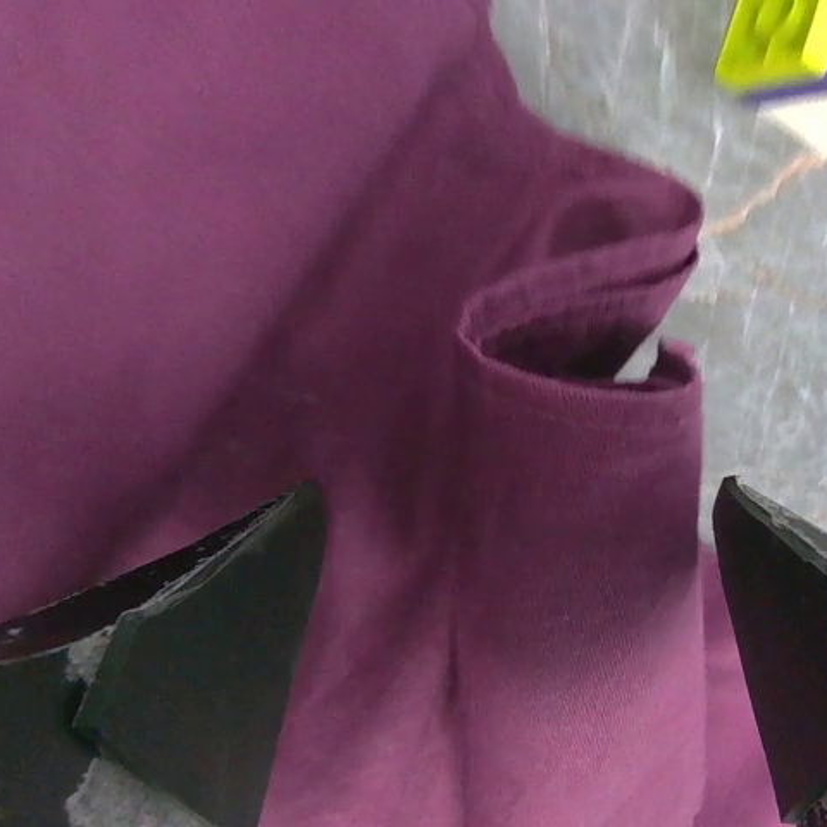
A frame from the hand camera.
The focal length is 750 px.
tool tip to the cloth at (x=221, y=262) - 77 millimeters.
